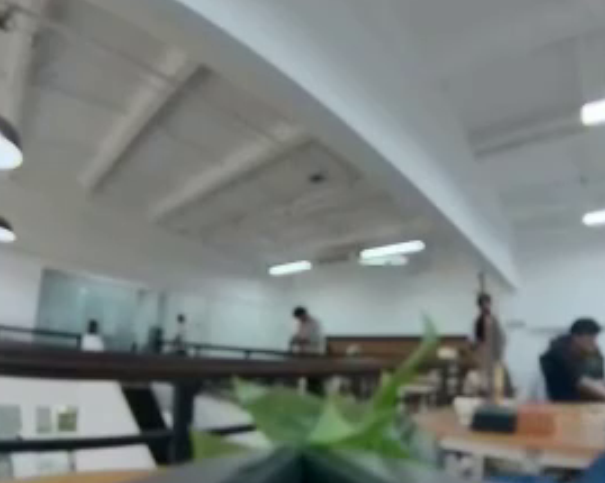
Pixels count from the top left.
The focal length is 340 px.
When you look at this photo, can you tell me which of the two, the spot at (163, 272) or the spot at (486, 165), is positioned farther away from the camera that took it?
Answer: the spot at (163, 272)
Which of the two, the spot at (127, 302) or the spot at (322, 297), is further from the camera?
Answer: the spot at (322, 297)
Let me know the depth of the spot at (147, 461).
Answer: 3.0 m
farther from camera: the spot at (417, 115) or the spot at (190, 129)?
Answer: the spot at (190, 129)
